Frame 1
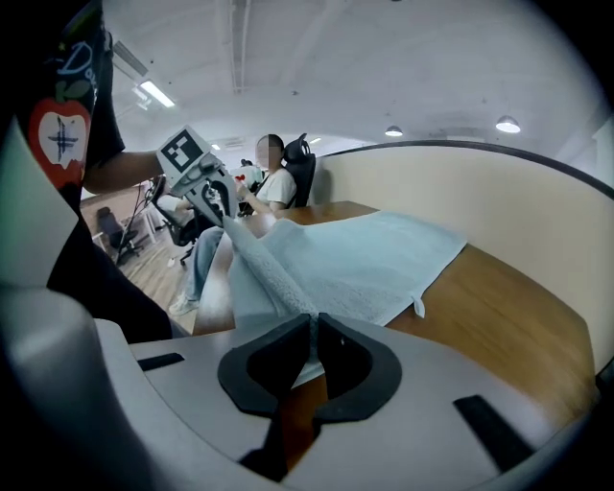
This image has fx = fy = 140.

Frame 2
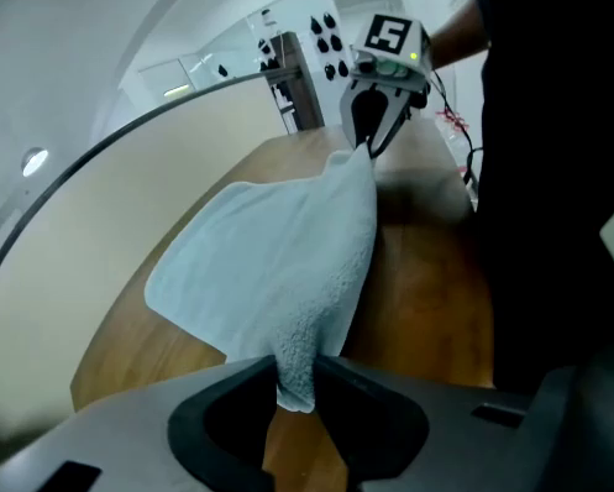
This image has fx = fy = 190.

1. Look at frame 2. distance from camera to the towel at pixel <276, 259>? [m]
Around 0.196m
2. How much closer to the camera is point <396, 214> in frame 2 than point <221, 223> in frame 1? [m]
0.037m
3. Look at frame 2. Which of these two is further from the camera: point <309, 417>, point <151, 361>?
Point <151, 361>
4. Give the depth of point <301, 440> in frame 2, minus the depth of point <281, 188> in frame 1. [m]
-0.710m
